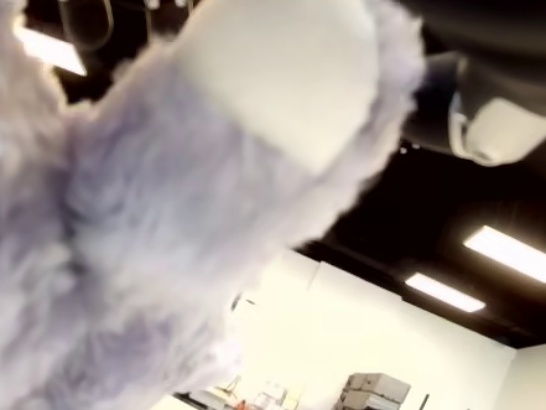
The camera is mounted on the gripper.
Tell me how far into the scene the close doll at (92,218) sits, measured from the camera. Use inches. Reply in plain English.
Depth: 2.9 inches.

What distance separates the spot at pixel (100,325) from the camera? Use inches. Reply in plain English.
The camera is 3.9 inches from the spot at pixel (100,325).

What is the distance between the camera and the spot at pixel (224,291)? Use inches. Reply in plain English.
That's 3.0 inches.

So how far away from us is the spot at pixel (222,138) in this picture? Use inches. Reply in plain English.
About 2.6 inches.

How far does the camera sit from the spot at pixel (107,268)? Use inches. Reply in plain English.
Approximately 3.0 inches.

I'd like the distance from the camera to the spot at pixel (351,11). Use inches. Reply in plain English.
Looks like 2.7 inches.

